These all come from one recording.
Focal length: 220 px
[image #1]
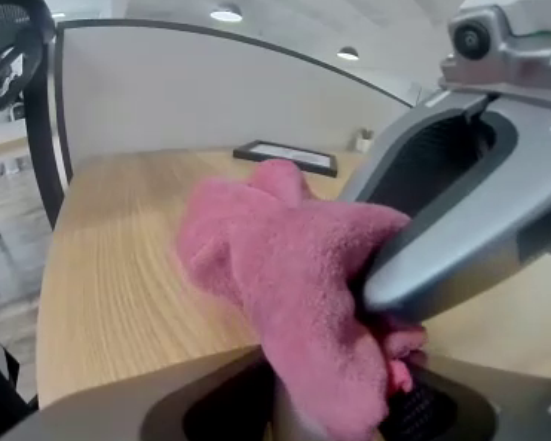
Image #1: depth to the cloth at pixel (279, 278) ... 7.2 cm
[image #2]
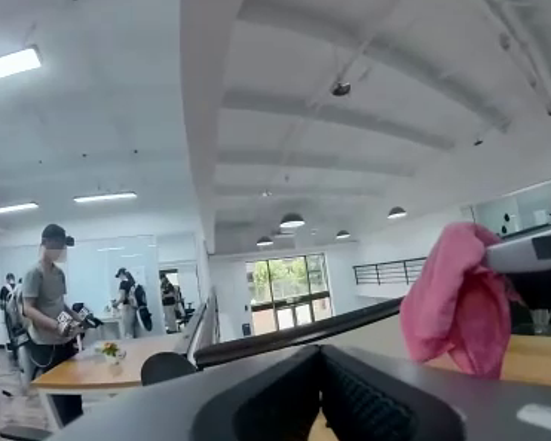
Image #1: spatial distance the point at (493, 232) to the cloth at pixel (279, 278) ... 7.1 cm
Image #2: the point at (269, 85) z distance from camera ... 296.6 cm
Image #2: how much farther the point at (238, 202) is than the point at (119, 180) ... 157.9 cm
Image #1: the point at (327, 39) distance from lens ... 516.7 cm
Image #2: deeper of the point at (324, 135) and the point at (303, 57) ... the point at (324, 135)
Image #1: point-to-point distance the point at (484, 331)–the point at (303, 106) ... 63.5 cm
